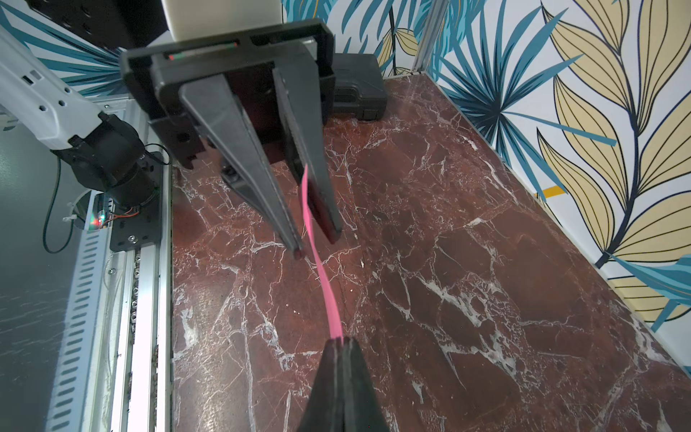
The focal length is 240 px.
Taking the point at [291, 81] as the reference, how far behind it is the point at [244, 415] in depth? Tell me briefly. Estimated 0.19 m.
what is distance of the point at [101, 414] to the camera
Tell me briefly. Around 0.30 m.
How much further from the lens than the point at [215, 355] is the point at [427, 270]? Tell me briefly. About 0.09 m further away.
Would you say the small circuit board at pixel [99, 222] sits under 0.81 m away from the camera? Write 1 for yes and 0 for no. 1
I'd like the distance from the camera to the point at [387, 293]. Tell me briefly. I'd say 0.40 m.
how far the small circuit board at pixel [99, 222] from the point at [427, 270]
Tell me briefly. My estimate is 0.57 m.
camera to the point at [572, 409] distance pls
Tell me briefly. Its depth is about 0.34 m.
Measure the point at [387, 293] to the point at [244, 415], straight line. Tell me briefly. roughly 0.25 m
